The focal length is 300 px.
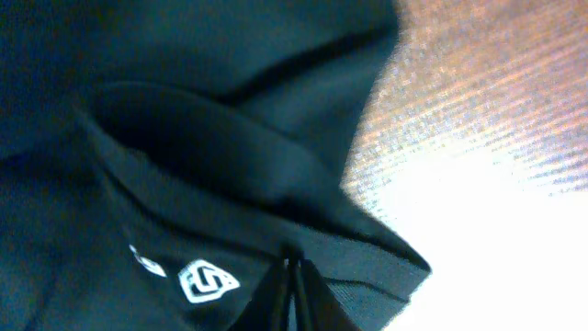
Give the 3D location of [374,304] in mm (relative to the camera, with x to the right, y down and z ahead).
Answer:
(37, 63, 133)

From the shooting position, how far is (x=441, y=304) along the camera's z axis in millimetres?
134

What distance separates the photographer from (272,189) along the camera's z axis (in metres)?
0.126

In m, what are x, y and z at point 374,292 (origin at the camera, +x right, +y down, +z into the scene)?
(0.037, 0.057, 0.132)

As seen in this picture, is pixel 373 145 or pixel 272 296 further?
pixel 373 145

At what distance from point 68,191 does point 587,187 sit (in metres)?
0.226

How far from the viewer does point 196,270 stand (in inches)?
5.17

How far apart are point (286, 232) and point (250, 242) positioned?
0.64 inches

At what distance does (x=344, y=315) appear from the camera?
5.9 cm

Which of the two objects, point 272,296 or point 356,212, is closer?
point 272,296

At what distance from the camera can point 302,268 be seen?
0.083 meters

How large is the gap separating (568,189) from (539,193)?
12 mm

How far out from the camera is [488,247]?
0.428ft

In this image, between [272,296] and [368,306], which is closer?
[272,296]

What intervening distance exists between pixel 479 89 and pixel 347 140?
58 mm

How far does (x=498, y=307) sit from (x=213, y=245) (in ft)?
0.431

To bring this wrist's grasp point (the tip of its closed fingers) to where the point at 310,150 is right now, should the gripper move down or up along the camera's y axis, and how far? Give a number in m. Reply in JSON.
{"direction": "up", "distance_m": 0.041}

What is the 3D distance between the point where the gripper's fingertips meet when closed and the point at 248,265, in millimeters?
40

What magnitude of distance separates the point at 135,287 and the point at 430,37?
169mm

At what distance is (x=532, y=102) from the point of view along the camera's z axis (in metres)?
0.122

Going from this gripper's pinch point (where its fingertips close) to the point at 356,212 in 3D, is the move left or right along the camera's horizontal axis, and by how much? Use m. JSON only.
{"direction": "right", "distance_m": 0.028}

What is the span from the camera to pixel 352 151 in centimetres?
12.4

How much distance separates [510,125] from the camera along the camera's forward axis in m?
0.123

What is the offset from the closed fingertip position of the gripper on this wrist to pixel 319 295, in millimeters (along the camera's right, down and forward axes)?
(6, -5, -28)

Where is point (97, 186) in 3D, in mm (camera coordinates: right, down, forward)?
(-85, 9, 130)
